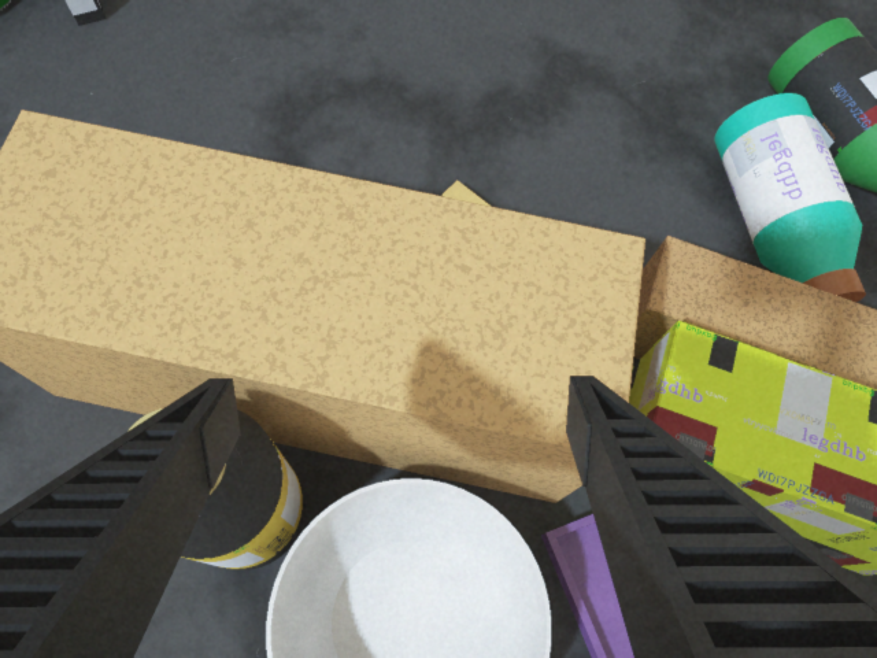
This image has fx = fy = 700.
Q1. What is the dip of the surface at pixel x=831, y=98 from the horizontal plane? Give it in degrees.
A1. 59°

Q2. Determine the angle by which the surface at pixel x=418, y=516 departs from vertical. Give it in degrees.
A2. 31°

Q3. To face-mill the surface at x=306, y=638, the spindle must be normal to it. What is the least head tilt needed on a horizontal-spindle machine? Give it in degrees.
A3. 32°

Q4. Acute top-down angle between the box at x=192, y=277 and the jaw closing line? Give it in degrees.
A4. 12°

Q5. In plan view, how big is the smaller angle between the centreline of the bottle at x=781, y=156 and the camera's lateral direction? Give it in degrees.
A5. 80°

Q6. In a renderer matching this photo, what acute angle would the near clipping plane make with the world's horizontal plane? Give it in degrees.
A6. 22°

